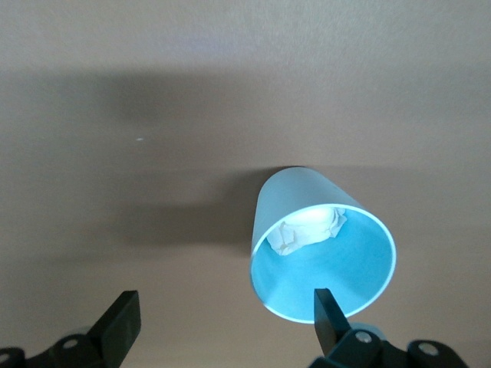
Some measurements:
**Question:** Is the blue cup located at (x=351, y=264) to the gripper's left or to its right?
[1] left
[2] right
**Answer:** 2

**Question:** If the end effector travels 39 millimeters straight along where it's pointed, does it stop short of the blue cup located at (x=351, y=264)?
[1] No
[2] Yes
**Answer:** 1

